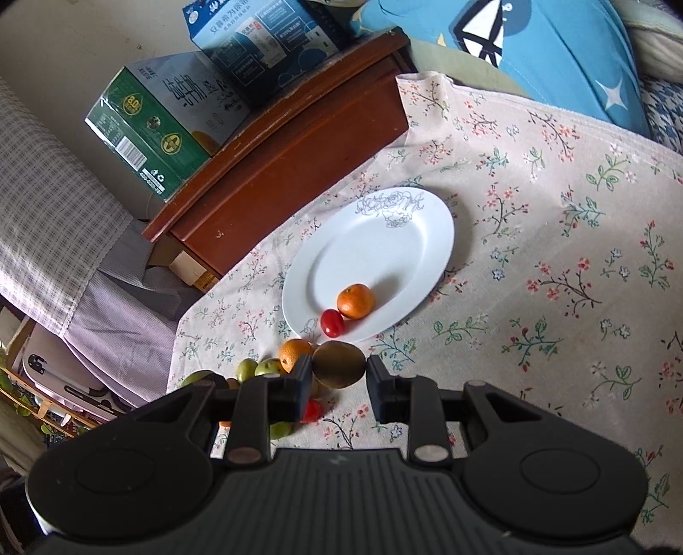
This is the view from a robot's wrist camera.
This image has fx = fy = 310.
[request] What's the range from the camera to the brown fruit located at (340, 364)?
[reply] 13.8cm
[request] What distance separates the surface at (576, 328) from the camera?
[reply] 16.5cm
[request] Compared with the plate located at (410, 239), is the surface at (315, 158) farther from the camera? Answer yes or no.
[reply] Yes
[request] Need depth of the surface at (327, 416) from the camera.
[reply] 24.9cm
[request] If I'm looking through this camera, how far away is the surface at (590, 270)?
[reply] 17.7cm
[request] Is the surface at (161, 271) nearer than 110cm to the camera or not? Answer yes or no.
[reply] Yes
